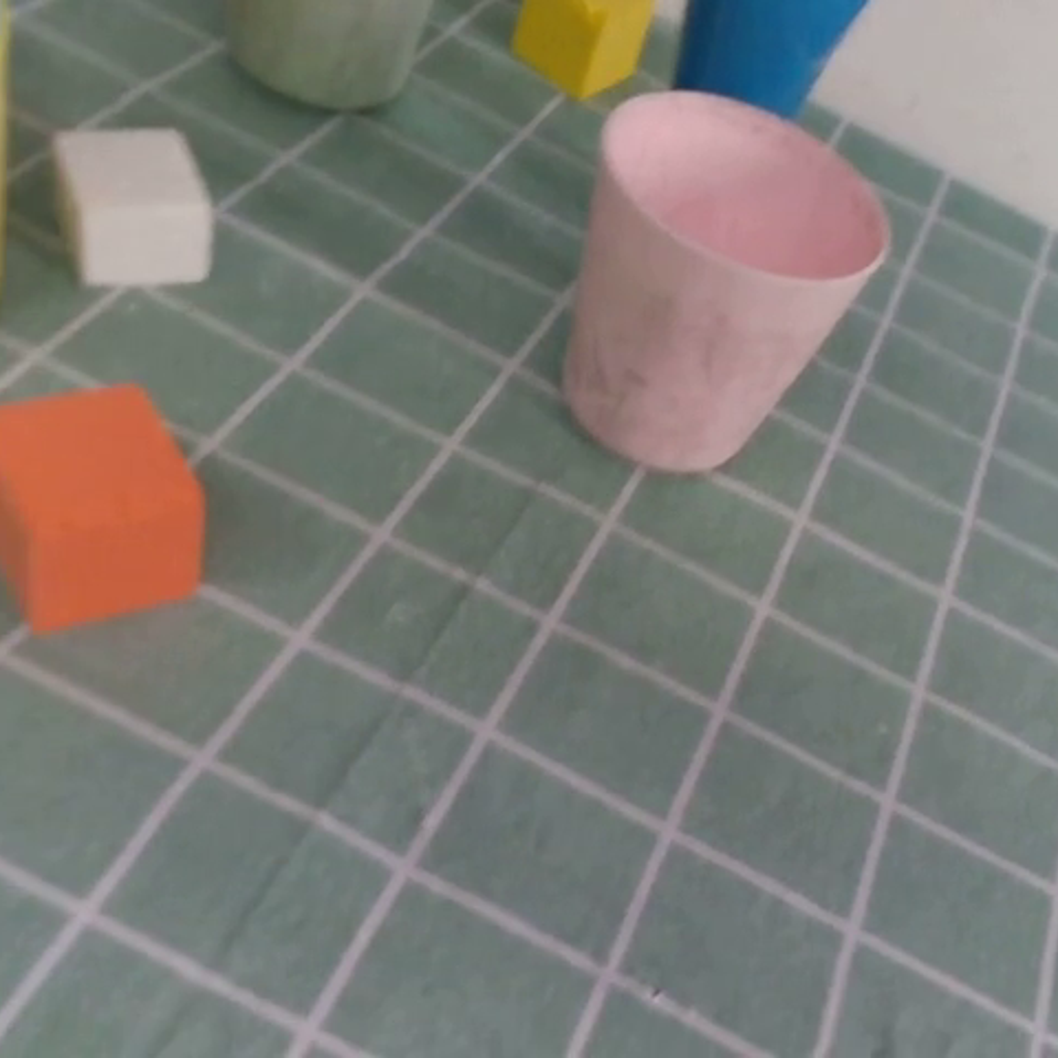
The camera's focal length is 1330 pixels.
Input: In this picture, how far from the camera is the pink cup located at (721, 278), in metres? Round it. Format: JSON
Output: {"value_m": 0.32}
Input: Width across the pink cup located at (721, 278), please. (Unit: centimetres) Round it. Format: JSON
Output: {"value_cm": 7}
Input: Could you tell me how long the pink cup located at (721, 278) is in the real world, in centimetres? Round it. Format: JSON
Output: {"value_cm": 10}
